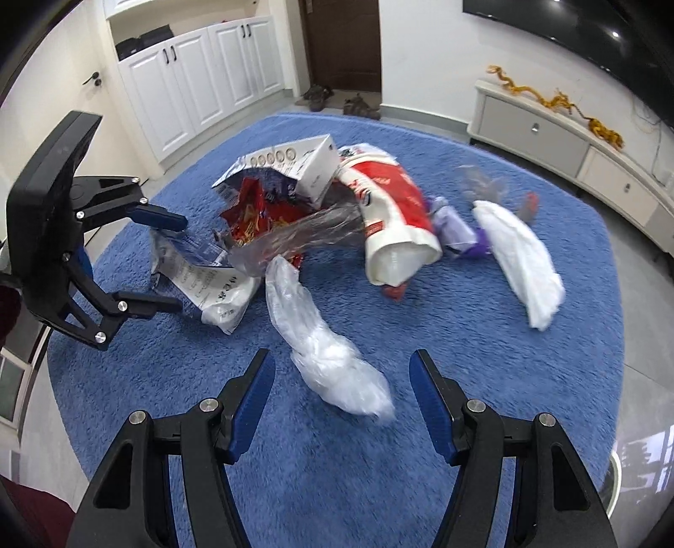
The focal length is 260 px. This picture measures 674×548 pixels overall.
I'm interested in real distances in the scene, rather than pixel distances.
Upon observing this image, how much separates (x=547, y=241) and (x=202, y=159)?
0.48 meters

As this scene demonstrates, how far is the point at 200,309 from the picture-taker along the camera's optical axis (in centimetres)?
17.3

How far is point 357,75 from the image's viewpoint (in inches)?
69.02

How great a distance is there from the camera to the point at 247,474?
0.402ft

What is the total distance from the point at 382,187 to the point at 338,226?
0.04 m

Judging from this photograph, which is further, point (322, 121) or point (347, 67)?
point (347, 67)

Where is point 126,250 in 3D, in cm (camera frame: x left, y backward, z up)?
(27.8, -24.6, 4.7)

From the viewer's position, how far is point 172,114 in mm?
1195

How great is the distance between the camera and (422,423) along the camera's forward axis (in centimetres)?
13.4

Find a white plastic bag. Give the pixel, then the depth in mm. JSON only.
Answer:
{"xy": [333, 358], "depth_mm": 132}

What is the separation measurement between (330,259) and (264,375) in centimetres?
12.1

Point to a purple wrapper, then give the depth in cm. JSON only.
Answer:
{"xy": [459, 228], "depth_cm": 18.0}

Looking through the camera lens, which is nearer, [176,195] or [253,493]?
[253,493]

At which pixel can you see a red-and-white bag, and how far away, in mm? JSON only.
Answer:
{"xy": [392, 211], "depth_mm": 146}

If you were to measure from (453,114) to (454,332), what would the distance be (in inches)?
64.50

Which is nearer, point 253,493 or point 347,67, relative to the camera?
point 253,493

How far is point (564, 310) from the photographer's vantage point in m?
0.16

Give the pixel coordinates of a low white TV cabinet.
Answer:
(560,143)

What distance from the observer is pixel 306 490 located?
0.12m

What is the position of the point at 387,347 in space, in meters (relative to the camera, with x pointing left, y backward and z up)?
(-0.029, -0.162, -0.039)

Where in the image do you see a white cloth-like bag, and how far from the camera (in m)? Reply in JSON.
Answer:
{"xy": [522, 253], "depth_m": 0.158}

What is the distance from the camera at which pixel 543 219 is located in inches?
8.56
